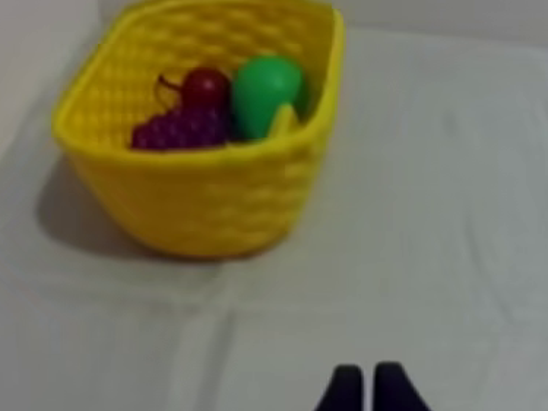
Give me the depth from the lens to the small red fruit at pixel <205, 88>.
18.1 in
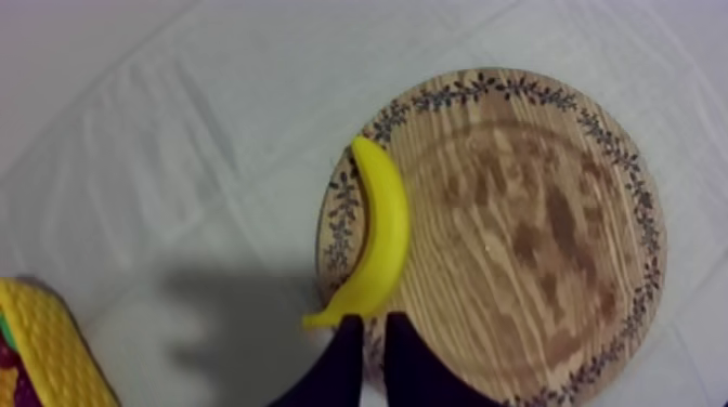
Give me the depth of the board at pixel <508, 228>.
14.0 in
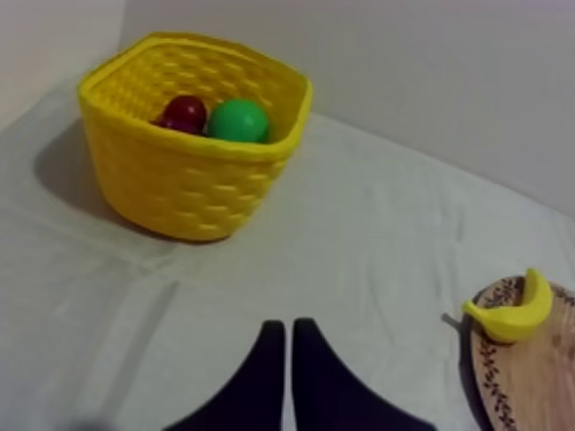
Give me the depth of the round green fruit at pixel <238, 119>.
16.9 in
